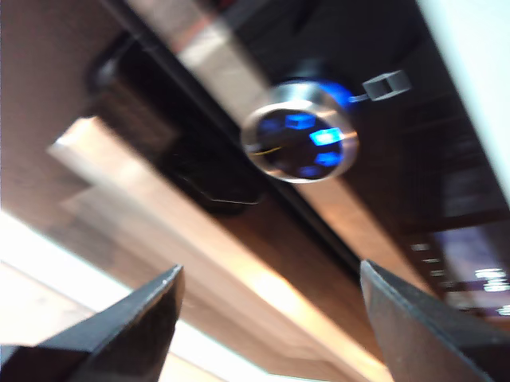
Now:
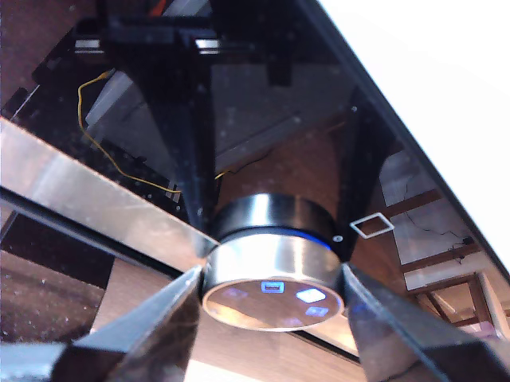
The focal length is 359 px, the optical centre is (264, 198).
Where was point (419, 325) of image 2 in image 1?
on the gripper
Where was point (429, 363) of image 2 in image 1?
on the gripper
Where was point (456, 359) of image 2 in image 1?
on the gripper
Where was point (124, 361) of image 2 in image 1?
on the gripper
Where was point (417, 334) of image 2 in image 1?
on the gripper
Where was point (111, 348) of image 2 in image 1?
on the gripper
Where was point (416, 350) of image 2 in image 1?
on the gripper
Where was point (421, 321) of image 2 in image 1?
on the gripper
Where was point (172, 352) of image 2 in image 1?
on the gripper
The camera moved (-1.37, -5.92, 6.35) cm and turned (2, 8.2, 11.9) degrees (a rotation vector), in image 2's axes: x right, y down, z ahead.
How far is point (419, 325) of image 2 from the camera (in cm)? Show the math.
In image 1: it moves with the camera, so can't triangulate
Estimated depth ≈ 8.6 cm
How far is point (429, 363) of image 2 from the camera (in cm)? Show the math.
In image 1: it moves with the camera, so can't triangulate
Estimated depth ≈ 7.4 cm
